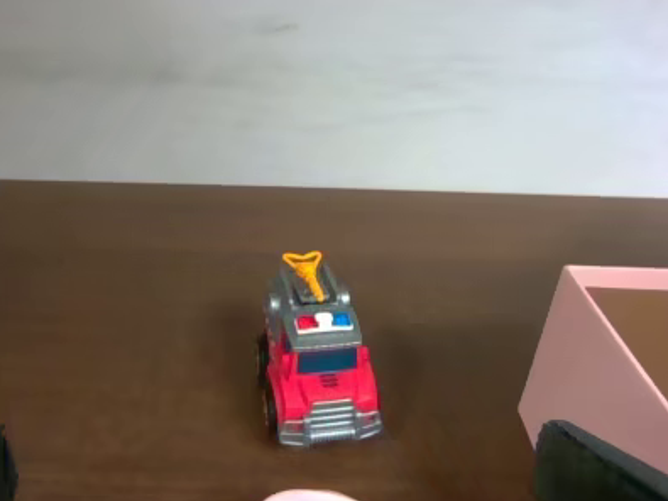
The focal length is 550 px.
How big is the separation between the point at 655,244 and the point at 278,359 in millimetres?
413

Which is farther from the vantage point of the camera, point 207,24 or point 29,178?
point 29,178

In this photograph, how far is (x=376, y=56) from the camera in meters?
0.562

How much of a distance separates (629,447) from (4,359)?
0.356 meters

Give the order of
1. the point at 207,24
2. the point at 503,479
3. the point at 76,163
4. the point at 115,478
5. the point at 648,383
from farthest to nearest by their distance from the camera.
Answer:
the point at 76,163, the point at 207,24, the point at 503,479, the point at 115,478, the point at 648,383

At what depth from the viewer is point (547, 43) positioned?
562mm

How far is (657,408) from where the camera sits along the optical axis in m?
0.209

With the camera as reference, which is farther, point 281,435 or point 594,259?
point 594,259

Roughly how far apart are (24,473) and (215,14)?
446mm

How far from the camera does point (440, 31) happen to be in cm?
55.3

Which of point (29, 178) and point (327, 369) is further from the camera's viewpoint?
point (29, 178)

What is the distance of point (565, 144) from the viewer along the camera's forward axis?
0.609m

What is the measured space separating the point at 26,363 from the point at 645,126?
2.027ft

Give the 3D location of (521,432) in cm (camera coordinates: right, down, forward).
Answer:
(10.6, 10.4, 32.5)

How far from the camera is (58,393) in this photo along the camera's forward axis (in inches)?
12.64

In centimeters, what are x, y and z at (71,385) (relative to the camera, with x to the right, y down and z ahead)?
(-16.6, 8.5, 32.9)

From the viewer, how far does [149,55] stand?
0.554m

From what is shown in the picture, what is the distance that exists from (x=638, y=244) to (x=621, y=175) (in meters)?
0.117

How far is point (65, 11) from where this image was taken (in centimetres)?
53.3

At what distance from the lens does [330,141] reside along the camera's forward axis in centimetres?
60.1

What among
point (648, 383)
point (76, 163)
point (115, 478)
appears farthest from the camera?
point (76, 163)

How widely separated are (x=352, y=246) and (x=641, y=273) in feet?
0.831

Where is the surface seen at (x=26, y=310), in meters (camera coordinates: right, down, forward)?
(-0.233, 0.045, 0.393)
